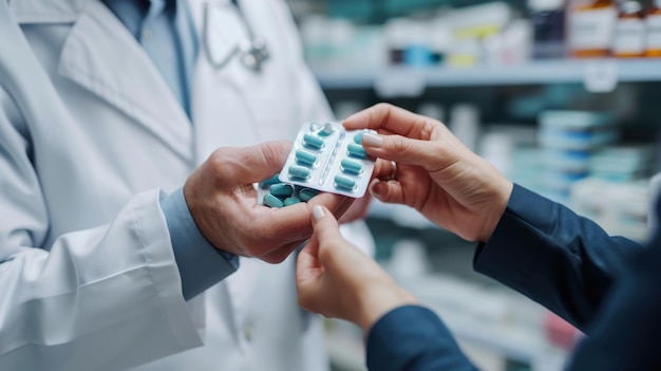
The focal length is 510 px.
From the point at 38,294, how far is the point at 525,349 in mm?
987

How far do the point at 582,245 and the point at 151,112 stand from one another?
1.94ft

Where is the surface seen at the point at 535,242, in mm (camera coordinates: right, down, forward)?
(251, 70, 618)

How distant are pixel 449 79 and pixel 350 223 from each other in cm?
45

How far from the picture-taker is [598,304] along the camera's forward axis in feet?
1.93

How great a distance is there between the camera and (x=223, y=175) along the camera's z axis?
0.55 metres

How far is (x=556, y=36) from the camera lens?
1.05 meters

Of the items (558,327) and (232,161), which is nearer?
(232,161)

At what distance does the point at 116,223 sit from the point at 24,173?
15cm

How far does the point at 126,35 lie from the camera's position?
0.72 meters

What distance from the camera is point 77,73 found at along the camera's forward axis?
680 millimetres

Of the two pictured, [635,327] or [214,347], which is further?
[214,347]

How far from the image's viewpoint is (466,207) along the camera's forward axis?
68 centimetres

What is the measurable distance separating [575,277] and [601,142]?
0.63 metres

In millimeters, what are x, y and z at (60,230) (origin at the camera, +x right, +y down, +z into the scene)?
(-359, 60, 673)

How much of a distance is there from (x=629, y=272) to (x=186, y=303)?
47 centimetres

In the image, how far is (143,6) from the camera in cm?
77

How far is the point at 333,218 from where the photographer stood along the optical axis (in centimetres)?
52

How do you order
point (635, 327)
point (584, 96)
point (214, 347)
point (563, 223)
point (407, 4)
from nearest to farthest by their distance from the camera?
point (635, 327), point (563, 223), point (214, 347), point (584, 96), point (407, 4)

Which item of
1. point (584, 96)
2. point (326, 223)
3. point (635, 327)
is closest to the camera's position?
point (635, 327)

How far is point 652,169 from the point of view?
106 cm

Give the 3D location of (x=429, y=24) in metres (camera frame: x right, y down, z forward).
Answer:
(0.25, -0.41, 1.31)

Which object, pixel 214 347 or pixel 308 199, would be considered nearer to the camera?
pixel 308 199
